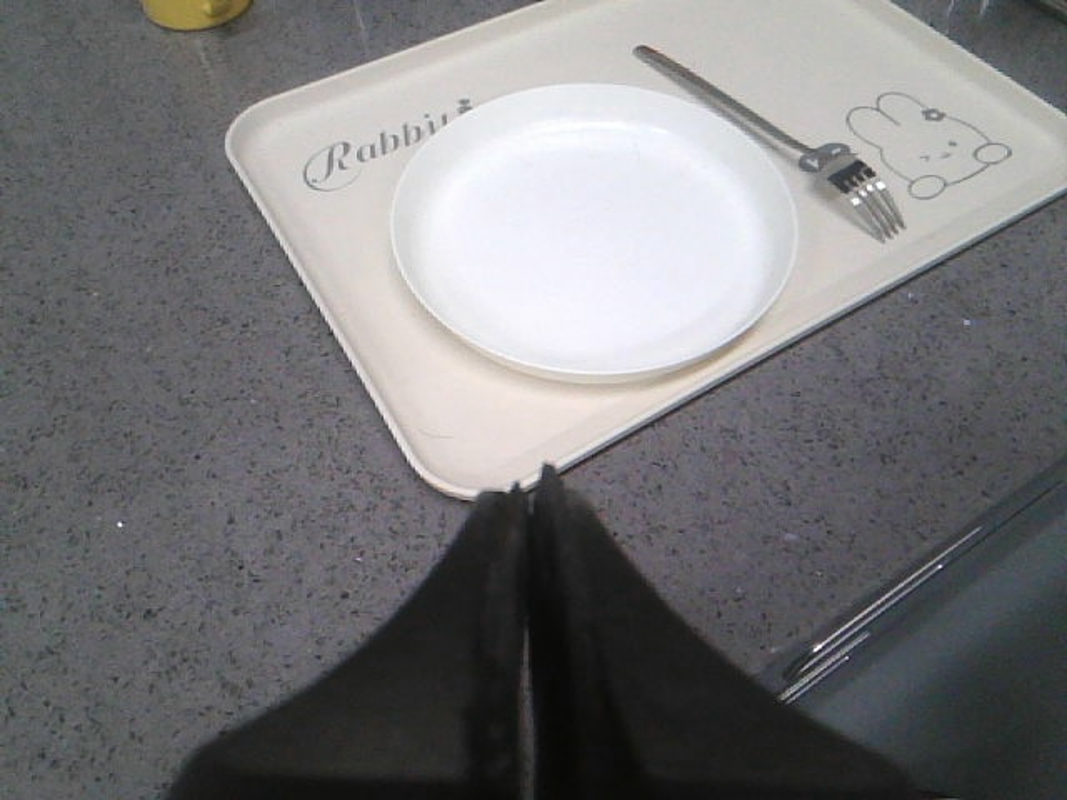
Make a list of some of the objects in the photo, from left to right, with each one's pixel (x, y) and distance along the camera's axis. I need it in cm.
1. white plate: [582, 232], 38.6 cm
2. silver fork: [866, 192], 39.1 cm
3. cream rectangular tray: [964, 149], 42.1 cm

